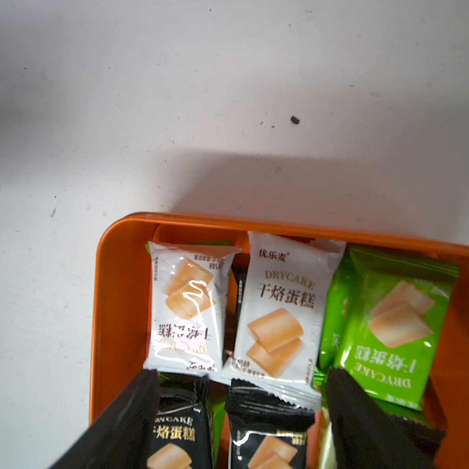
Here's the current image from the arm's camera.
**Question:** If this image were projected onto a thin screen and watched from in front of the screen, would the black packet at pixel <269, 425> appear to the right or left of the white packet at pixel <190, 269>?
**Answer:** right

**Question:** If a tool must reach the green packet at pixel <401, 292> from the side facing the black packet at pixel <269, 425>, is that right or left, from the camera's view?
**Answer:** left

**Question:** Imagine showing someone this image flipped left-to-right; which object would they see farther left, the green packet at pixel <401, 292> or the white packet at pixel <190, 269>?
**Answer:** the green packet

